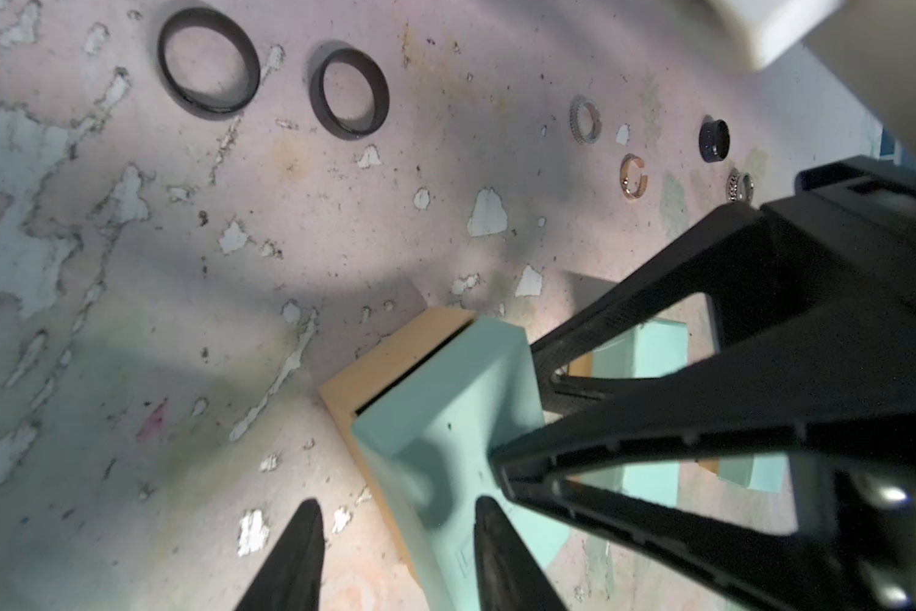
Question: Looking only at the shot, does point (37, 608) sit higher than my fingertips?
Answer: No.

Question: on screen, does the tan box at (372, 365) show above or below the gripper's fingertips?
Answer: Above.

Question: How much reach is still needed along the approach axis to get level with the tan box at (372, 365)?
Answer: 1.4 inches.

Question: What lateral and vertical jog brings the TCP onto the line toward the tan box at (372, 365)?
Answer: 0.3 inches to the left, 0.3 inches up.

